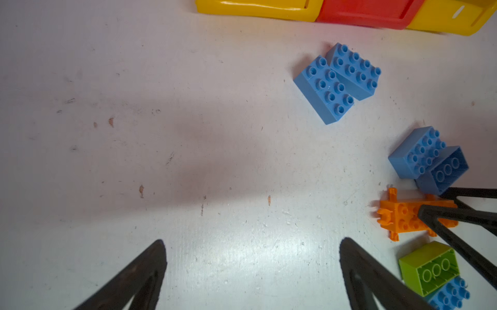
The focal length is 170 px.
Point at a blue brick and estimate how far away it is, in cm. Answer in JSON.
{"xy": [318, 83], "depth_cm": 18.0}
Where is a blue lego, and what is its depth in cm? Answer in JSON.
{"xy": [415, 155], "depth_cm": 20.7}
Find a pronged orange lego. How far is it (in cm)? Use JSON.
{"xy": [399, 220], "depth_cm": 20.3}
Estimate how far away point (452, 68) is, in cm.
26.2
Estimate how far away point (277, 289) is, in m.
0.180
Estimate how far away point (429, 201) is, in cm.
21.0
